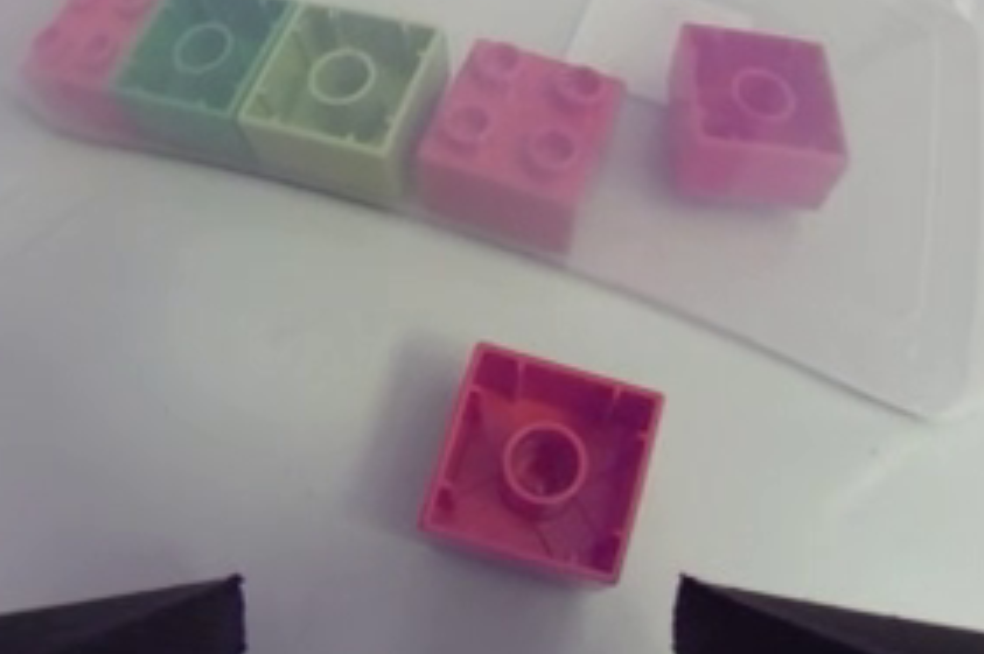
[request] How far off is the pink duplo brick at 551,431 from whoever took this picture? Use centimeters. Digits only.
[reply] 13.0
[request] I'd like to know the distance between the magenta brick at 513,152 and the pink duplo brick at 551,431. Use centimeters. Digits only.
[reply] 5.4
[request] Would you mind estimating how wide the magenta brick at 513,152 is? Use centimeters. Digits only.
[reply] 3.2
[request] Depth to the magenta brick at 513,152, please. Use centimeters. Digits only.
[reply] 14.4
